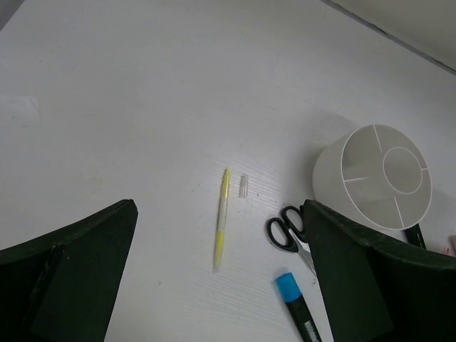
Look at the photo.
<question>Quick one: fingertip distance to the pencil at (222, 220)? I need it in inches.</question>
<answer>Looks like 9.8 inches.</answer>
